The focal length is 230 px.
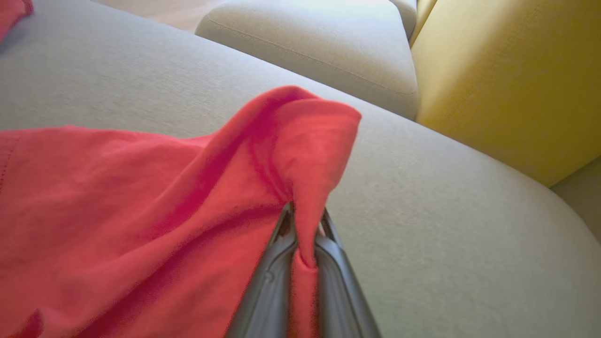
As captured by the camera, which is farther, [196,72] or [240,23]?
[240,23]

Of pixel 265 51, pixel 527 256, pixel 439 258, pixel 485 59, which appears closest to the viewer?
pixel 439 258

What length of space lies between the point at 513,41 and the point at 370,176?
40.2 centimetres

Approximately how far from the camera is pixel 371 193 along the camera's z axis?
0.23 meters

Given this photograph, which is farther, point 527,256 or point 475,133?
point 475,133

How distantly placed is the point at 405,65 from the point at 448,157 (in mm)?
499

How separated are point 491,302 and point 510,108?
0.41 meters

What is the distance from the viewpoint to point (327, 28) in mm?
678

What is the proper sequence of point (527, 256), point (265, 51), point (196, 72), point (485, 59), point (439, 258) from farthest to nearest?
point (265, 51)
point (485, 59)
point (196, 72)
point (527, 256)
point (439, 258)

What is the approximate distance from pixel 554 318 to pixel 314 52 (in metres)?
0.59

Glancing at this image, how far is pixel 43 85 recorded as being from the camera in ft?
0.71

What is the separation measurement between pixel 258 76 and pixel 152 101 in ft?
0.49

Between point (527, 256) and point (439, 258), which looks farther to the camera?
point (527, 256)

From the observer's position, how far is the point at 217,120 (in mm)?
241

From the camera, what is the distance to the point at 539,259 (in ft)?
0.78

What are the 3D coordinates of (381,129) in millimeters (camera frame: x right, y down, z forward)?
(110, -81, 318)

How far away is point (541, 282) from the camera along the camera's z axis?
0.22 metres

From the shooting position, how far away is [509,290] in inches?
7.79

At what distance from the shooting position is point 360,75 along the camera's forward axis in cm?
53.3

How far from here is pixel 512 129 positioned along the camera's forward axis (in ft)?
1.43

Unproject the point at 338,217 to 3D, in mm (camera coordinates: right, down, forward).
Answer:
(32, 25, 197)

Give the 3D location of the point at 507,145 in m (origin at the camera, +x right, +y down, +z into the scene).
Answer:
(0.415, -0.086, 0.453)

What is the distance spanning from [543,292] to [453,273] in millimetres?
107
